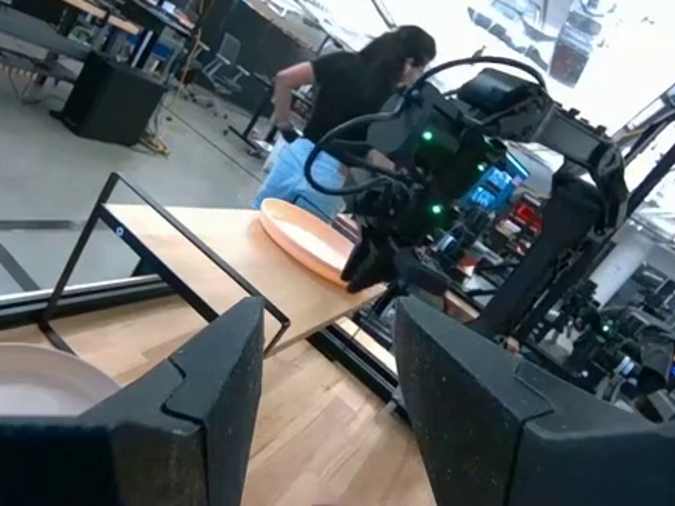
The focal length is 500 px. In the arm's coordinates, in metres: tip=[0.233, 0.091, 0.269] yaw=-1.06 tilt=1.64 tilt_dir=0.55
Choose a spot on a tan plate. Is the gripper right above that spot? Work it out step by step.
Tan plate: at (2, 377)
Where the gripper would land: below the picture
Error right in the picture: about -0.119 m
Error up in the picture: about 0.257 m
Picture right, in the arm's axes = (cos(yaw), sin(yaw)) = (cos(-1.06), sin(-1.06)) = (0.489, -0.872)
Picture up, in the arm's axes = (-sin(yaw), cos(yaw)) = (0.872, 0.489)
Move = error right * picture right + error up * picture up = -0.119 * (0.489, -0.872) + 0.257 * (0.872, 0.489) = (0.166, 0.229) m
Target = tip + move = (0.233, 0.091) + (0.166, 0.229) = (0.399, 0.320) m
Length of the move = sqrt(0.166^2 + 0.229^2) = 0.283 m
Lined up (within 0.02 m)? 0.283 >= 0.02, so no
